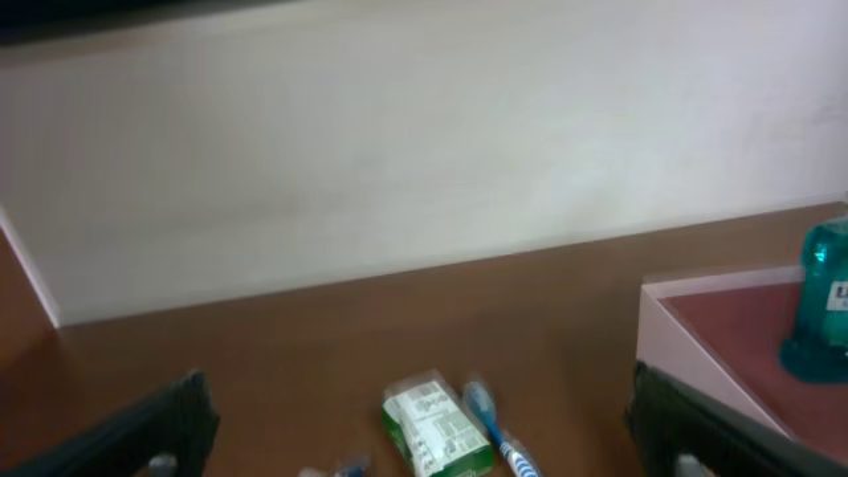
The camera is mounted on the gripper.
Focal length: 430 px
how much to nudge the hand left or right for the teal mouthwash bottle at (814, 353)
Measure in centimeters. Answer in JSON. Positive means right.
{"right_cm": 30.9}
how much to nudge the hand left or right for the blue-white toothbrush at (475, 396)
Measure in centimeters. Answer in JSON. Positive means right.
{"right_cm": 4.2}
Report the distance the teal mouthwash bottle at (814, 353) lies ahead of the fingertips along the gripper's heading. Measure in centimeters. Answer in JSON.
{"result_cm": 19.4}
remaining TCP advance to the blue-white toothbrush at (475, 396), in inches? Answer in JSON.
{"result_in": 7.7}
